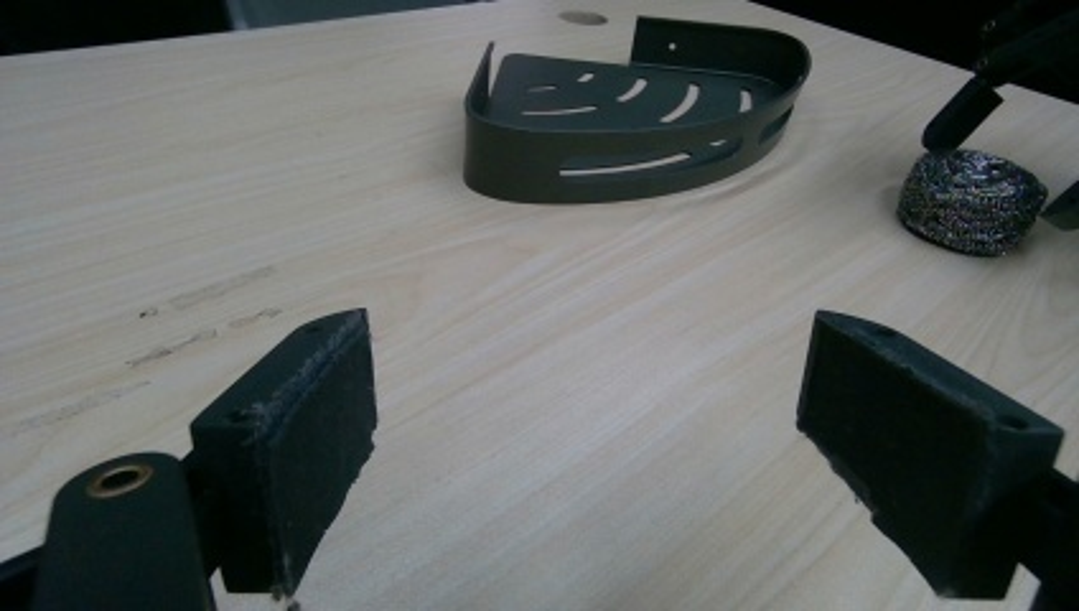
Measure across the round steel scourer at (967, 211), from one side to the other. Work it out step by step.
True size ≈ 5.3 cm
Edges: (954, 250), (987, 153)
Apparent size = √((987 - 954)² + (250 - 153)²) = 102 px
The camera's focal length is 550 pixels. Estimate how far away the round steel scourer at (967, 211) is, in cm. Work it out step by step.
Depth = focal length × true size / apparent size = 550 × 5.3 / 102 = 28.6 cm
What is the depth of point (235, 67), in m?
0.385
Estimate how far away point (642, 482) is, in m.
0.176
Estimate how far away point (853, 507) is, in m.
0.175
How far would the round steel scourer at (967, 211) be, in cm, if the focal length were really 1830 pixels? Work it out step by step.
Depth = focal length × true size / apparent size = 1830 × 5.3 / 102 = 95.1 cm
